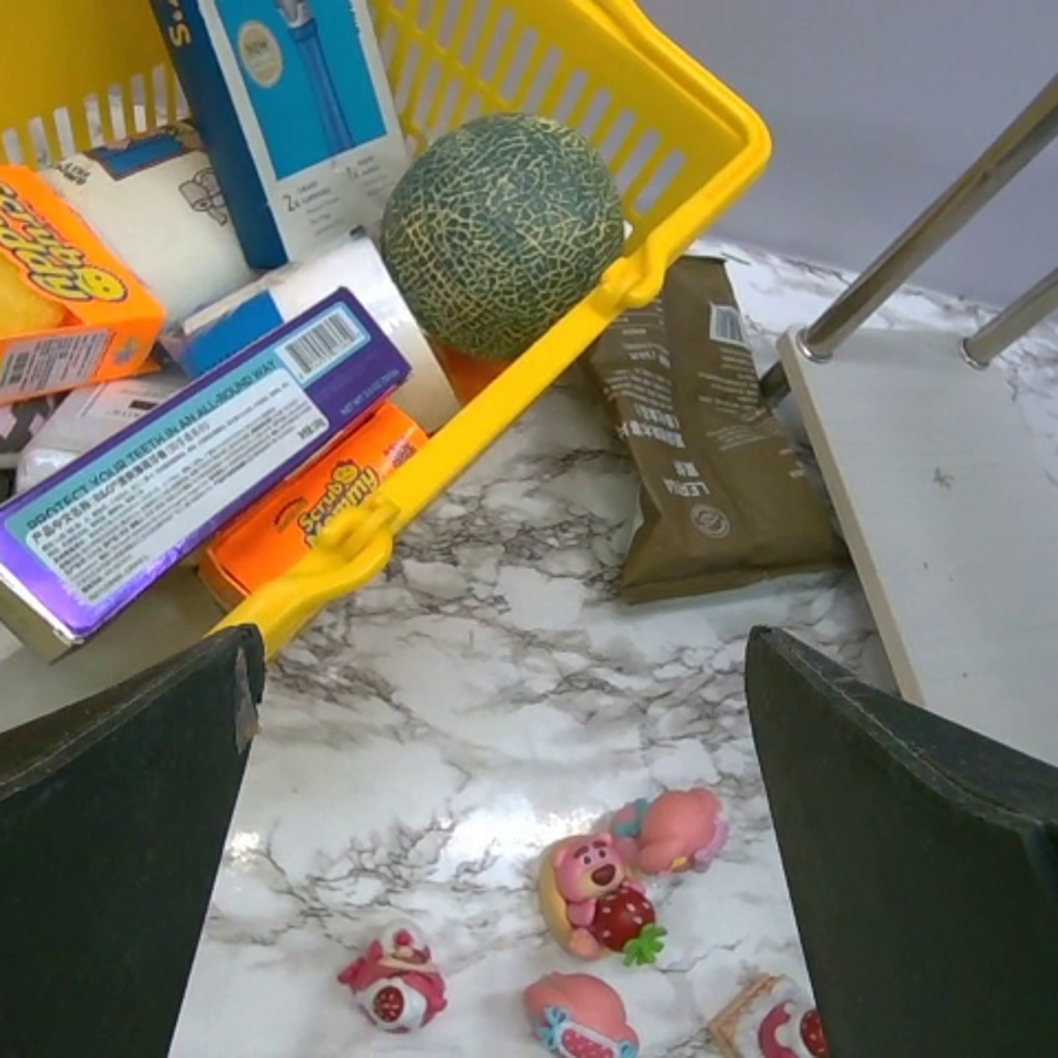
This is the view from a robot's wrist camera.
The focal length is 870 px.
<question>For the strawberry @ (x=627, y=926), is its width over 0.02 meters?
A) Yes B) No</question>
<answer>A) Yes</answer>
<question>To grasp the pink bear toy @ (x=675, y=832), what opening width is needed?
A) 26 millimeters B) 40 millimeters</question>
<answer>B) 40 millimeters</answer>
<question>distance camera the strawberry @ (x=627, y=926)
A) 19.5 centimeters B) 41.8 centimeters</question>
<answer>B) 41.8 centimeters</answer>
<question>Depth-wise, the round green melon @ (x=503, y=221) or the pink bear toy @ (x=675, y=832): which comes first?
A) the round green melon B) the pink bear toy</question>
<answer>A) the round green melon</answer>
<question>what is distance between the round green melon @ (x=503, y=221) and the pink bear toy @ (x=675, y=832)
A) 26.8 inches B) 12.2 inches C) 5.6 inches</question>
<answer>B) 12.2 inches</answer>
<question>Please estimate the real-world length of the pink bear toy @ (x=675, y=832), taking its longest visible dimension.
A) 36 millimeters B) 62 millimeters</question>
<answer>B) 62 millimeters</answer>
